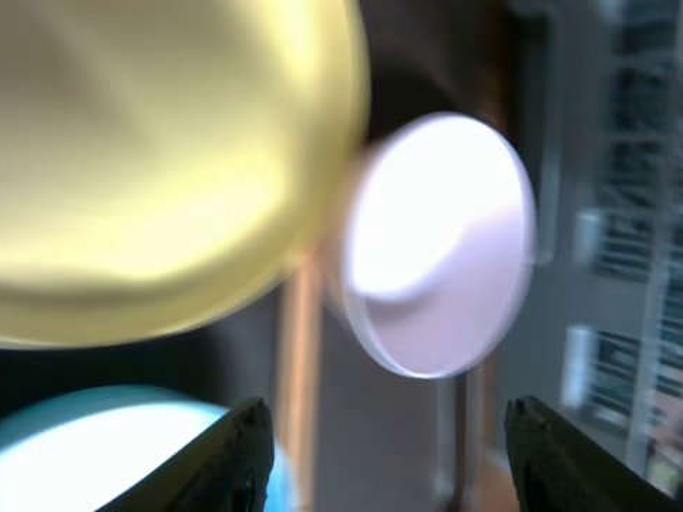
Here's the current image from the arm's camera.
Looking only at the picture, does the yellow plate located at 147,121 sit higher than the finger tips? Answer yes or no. yes
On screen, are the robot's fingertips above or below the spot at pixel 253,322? below
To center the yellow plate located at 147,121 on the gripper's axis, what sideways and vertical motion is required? 8.5 cm left and 4.3 cm up
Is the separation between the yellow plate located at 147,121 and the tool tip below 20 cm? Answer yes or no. yes
